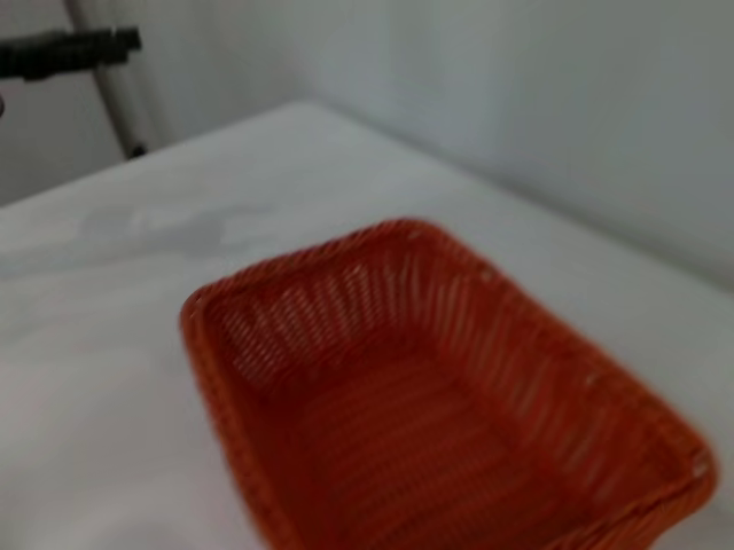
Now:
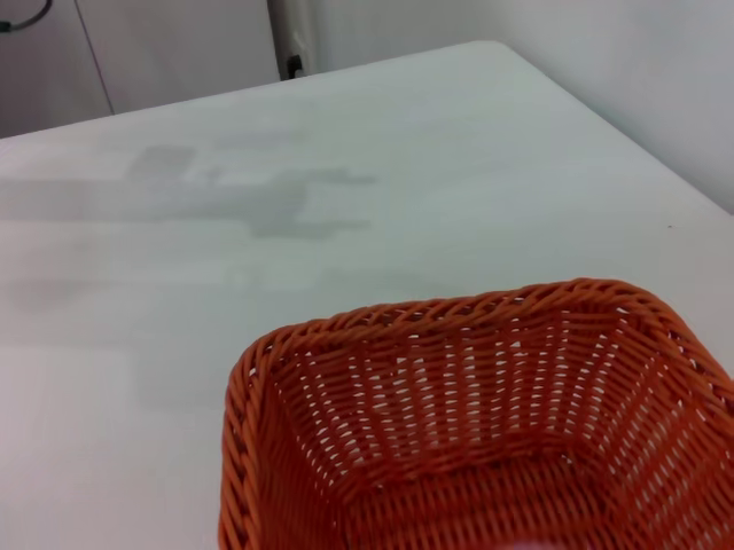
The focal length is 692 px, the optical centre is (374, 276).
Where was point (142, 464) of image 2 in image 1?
[121, 422]
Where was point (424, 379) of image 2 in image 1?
[305, 303]
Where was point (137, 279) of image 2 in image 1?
[72, 315]
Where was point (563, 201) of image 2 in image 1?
[380, 193]
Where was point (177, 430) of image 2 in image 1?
[139, 397]
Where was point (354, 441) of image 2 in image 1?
[269, 355]
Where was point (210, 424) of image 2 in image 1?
[163, 387]
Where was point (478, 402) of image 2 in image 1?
[343, 313]
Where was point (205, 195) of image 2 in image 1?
[108, 248]
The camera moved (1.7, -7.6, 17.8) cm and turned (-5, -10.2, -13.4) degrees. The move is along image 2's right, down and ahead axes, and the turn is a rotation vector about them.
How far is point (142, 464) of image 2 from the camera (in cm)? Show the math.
Match in image 1: (121, 422)
Lens distortion: small
Without the rotation = (121, 422) rotated by (5, 10.2, 13.4) degrees = (236, 310)
Disparity in y = 310 − 464 = -154 px
Pixels from centre = 310 − 276 = 34 px
Depth = (focal length × move down − pixels from centre × move ahead) / disparity = (692 × (-7.6) − 34 × 17.8) / (-154) = (-5259.2 − 605.2) / (-154) = -5864.4 / (-154) = 38.1 cm
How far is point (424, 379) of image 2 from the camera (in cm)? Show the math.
Match in image 1: (305, 303)
Lens distortion: small
Without the rotation = (305, 303) rotated by (5, 10.2, 13.4) degrees = (430, 241)
Disparity in y = 241 − 379 = -138 px
Pixels from centre = 241 − 276 = -35 px
Depth = (focal length × move down − pixels from centre × move ahead) / disparity = (692 × (-7.6) − (-35) × 17.8) / (-138) = (-5259.2 − (-623)) / (-138) = -4636.2 / (-138) = 33.6 cm
